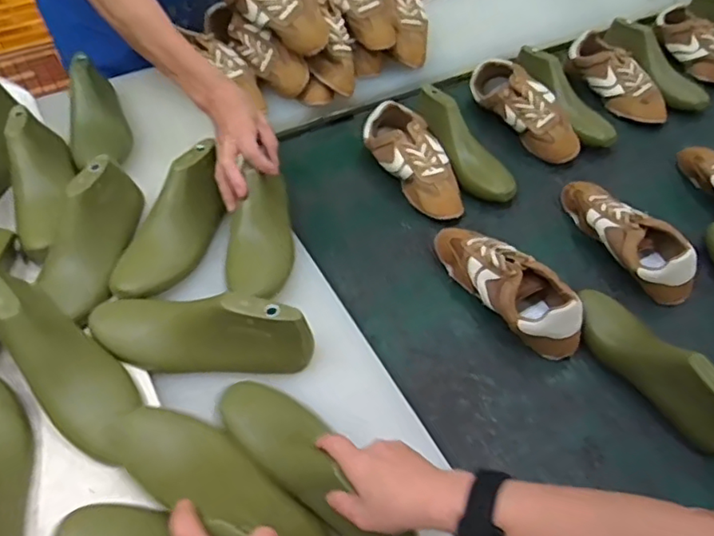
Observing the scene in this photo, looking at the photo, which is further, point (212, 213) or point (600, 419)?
point (212, 213)

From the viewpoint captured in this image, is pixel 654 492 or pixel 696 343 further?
pixel 696 343

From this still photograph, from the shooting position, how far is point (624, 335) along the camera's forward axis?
0.70 metres

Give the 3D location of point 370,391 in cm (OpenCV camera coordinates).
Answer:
(1.8, 14.3, 67.1)

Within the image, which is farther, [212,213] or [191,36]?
[191,36]

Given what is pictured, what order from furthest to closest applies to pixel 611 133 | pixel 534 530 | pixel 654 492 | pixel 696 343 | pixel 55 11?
pixel 55 11 → pixel 611 133 → pixel 696 343 → pixel 654 492 → pixel 534 530

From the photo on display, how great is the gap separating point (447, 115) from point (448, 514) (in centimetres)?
68.4

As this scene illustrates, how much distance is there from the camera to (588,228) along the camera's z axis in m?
0.84

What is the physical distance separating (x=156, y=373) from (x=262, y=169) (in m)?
0.28

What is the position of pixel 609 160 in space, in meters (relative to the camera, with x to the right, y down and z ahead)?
(0.430, -0.181, 0.972)

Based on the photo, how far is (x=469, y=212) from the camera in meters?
0.91

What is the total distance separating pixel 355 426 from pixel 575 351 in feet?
0.95

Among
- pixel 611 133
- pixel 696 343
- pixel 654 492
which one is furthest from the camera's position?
pixel 611 133

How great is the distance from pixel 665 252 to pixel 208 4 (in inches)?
35.05

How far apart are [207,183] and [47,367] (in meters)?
0.30

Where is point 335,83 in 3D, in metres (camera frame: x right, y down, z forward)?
(-0.030, -0.299, 0.991)

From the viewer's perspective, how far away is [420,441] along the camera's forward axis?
2.027 feet

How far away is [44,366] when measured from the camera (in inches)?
24.23

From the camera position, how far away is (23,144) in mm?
834

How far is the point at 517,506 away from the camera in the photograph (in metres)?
0.39

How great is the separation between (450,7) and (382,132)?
1.14m

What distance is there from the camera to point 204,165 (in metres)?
0.79

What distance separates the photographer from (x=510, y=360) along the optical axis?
2.327ft
